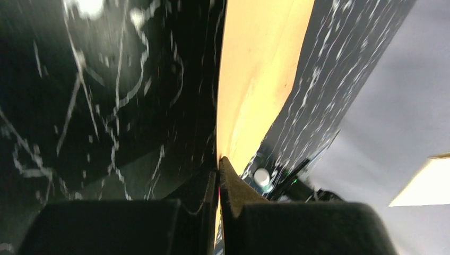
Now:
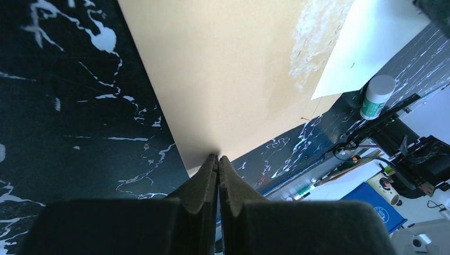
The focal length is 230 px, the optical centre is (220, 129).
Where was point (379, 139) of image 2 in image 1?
[290, 196]
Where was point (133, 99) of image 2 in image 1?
moved
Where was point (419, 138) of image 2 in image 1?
[316, 191]
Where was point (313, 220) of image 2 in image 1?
on the gripper
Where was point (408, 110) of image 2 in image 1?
[306, 169]
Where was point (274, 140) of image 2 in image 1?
hidden
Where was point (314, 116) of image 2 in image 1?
hidden
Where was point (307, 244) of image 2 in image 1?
on the gripper
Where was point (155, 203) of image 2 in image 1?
on the gripper
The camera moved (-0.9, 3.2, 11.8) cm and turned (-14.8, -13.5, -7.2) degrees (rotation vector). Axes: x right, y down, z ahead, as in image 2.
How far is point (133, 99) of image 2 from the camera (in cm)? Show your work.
Same point in image 1: it moved, so can't triangulate
Depth ≈ 7.7 cm
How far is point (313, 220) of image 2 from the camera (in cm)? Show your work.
Same point in image 1: it moves with the camera, so can't triangulate
Depth ≈ 3.2 cm
